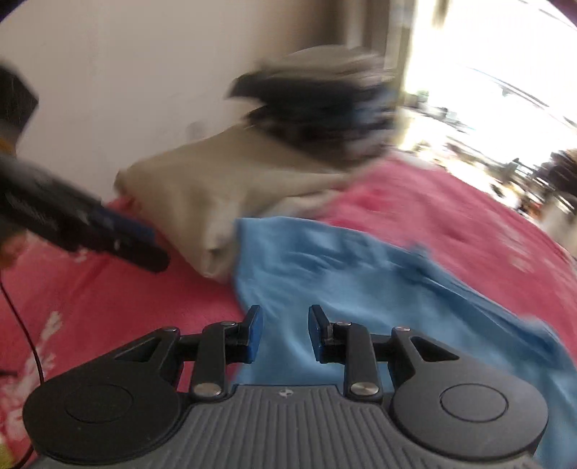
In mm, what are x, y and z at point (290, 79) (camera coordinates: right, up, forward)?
(-4, 237, 326)

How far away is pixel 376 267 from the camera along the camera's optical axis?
0.26 metres

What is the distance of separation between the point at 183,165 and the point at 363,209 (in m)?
0.23

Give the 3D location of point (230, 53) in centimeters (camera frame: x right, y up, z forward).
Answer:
(-24.7, 77.8, 85.2)

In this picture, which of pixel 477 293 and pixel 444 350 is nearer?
pixel 444 350

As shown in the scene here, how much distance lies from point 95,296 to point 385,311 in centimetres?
26.5

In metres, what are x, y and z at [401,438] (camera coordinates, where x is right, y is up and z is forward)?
(0.022, -0.038, 0.041)

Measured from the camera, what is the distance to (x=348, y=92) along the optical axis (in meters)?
0.29

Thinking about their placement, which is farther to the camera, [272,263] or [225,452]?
[272,263]

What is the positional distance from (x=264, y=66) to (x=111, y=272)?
0.36m

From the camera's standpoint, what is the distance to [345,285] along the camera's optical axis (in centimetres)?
23.8

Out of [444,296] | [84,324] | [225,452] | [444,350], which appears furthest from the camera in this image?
[444,296]

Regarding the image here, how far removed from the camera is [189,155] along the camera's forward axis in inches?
11.73

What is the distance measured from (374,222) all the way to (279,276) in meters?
0.16

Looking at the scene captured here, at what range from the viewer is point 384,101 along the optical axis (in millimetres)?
349

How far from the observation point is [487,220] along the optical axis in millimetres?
382

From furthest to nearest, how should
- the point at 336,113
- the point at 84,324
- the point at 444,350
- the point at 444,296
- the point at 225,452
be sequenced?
the point at 336,113 → the point at 444,296 → the point at 84,324 → the point at 444,350 → the point at 225,452

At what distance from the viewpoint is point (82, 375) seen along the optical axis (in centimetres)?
5.0

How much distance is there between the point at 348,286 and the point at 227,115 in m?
1.04

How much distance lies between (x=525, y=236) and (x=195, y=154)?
22.43 inches

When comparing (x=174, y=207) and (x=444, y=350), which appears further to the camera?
(x=174, y=207)

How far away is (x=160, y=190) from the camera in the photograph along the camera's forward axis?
23.3 cm

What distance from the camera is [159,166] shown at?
0.875ft
